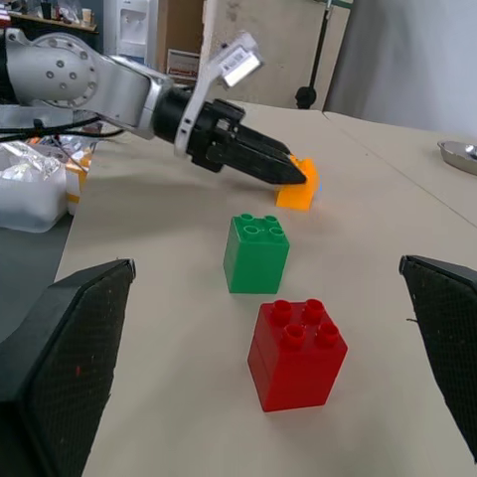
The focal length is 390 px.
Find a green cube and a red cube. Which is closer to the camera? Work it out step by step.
Green cube: at (256, 248), depth ≈ 23.3 cm
Red cube: at (299, 347), depth ≈ 16.3 cm
Comparison: 16.3 < 23.3
Closer to the camera: red cube
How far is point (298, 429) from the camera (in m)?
0.171
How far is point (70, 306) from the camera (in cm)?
7.0
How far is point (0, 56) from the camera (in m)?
0.291
